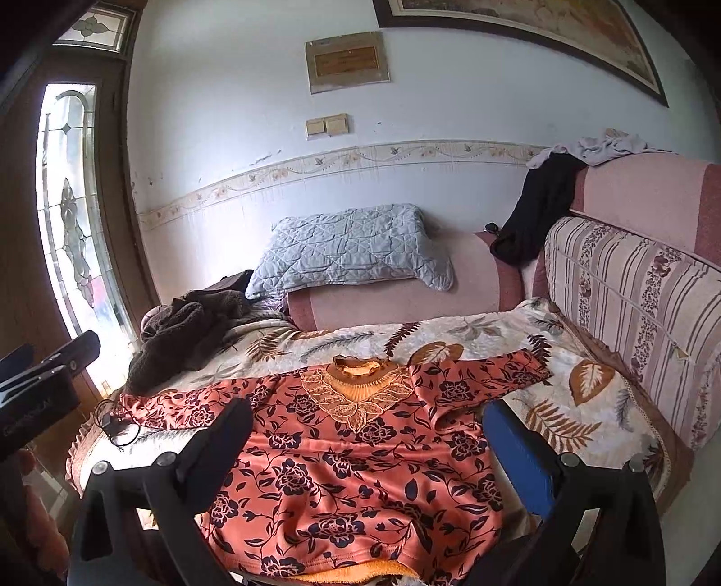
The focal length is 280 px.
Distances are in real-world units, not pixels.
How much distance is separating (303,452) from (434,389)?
273mm

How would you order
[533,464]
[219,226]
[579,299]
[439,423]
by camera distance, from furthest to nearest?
1. [219,226]
2. [579,299]
3. [439,423]
4. [533,464]

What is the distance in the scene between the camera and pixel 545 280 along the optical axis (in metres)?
0.796

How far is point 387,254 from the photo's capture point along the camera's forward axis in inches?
30.73

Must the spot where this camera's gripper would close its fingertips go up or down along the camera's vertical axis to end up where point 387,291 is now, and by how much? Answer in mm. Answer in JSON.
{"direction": "up", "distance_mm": 116}

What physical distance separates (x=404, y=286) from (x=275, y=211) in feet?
2.108

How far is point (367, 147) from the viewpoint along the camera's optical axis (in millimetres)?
933

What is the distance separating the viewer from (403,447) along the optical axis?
411 mm

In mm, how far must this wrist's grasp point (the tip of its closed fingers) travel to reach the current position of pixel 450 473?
321

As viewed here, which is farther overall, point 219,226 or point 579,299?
point 219,226

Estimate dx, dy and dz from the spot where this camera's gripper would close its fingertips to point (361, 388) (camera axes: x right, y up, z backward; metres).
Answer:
(-0.011, -0.118, -0.456)

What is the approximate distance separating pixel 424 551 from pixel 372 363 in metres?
0.456

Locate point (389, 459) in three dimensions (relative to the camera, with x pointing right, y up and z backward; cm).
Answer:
(3.8, -22.5, -39.7)

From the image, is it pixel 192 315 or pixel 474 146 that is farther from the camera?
pixel 474 146

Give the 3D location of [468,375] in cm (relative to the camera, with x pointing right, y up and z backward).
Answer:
(21.8, -12.4, -55.2)

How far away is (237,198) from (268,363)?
0.774 meters

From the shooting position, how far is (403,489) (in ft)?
1.078

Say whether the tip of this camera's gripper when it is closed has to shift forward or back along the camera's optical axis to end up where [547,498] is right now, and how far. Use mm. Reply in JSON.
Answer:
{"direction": "back", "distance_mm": 74}

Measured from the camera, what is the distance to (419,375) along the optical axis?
54.4 centimetres

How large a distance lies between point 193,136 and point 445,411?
1.443 metres

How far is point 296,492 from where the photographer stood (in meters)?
0.344

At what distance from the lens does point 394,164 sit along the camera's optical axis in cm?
95.7

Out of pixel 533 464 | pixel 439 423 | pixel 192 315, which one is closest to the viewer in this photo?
pixel 533 464

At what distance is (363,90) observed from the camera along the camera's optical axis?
2.702 ft

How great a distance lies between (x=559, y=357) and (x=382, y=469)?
0.508 meters

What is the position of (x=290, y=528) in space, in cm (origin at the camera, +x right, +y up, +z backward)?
(-10.5, -29.4, -29.4)
